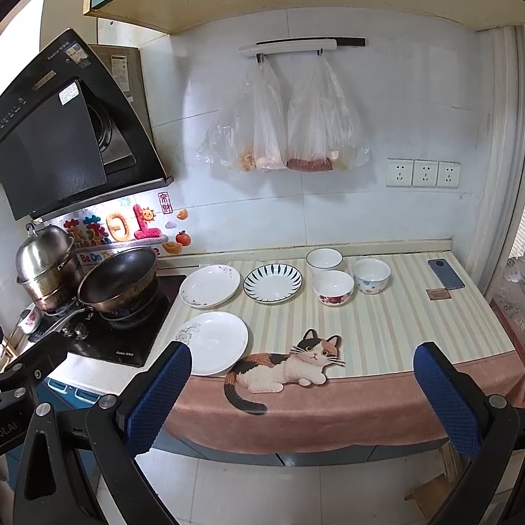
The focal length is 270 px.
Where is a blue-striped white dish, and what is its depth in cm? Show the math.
Location: (269, 284)
Opposite edges: (244, 290), (302, 276)
Size in the image = √((302 - 244)² + (290 - 276)²) = 60 px
True size ≈ 18.4 cm
Depth = focal length × true size / size in the image = 270 × 18.4 / 60 = 82.8 cm
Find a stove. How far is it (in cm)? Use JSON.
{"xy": [93, 337], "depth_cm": 66.8}
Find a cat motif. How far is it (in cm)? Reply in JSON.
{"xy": [257, 372], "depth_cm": 58.2}
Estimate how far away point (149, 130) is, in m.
0.648
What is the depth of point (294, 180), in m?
0.787
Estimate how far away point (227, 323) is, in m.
0.711
